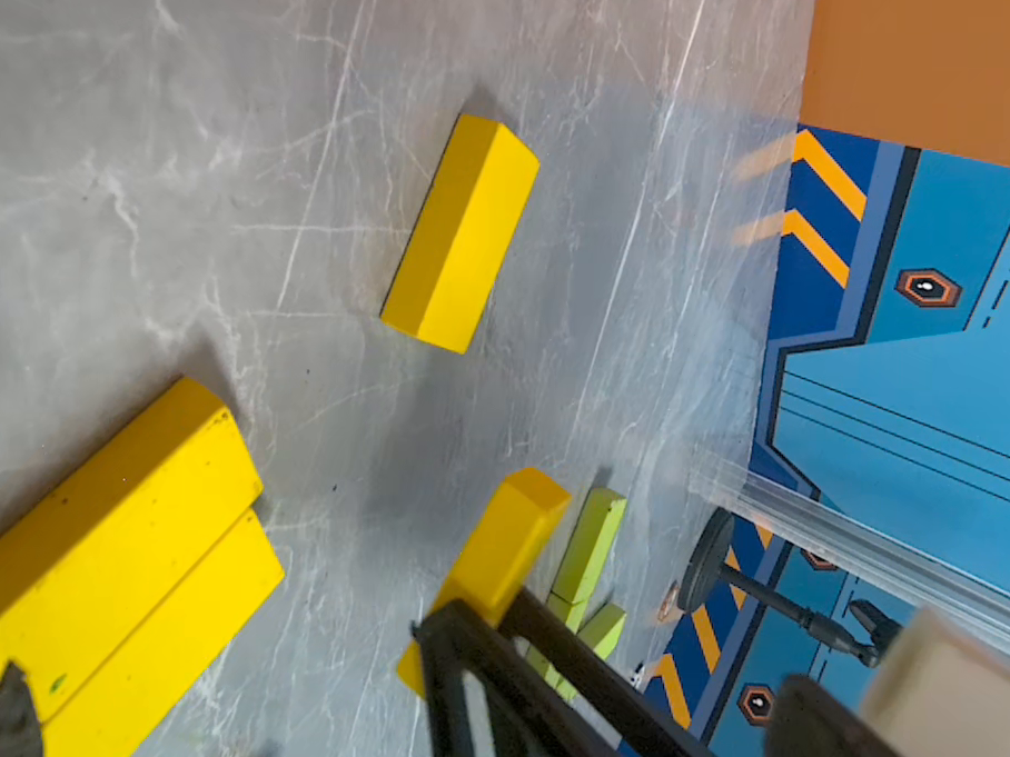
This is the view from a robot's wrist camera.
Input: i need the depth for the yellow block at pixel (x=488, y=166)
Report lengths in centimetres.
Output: About 20.5 cm
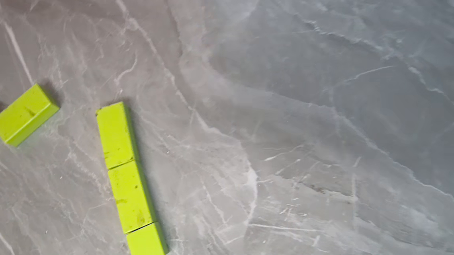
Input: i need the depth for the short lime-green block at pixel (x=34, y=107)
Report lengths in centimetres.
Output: About 28.3 cm
